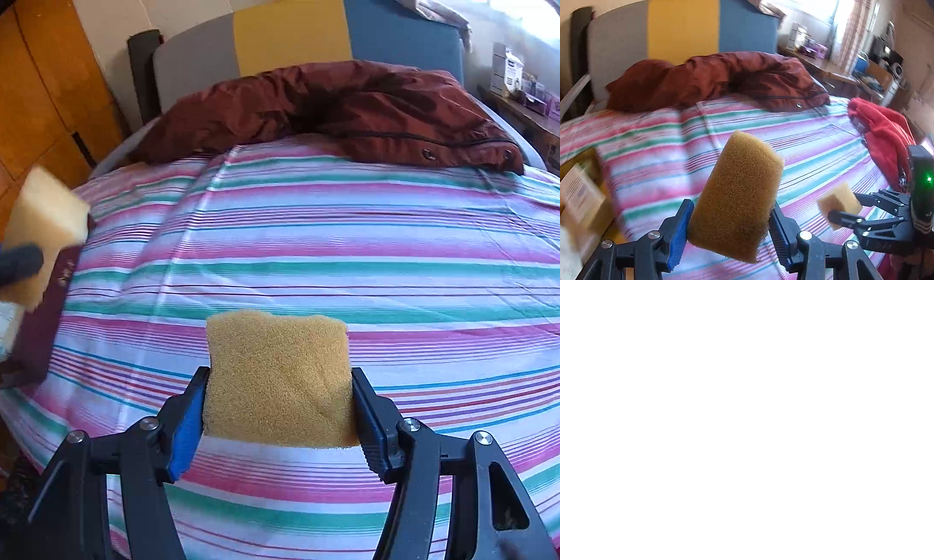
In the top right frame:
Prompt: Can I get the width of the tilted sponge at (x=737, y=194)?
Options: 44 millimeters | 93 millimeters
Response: 44 millimeters

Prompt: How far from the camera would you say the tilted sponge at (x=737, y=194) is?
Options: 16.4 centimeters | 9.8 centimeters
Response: 9.8 centimeters

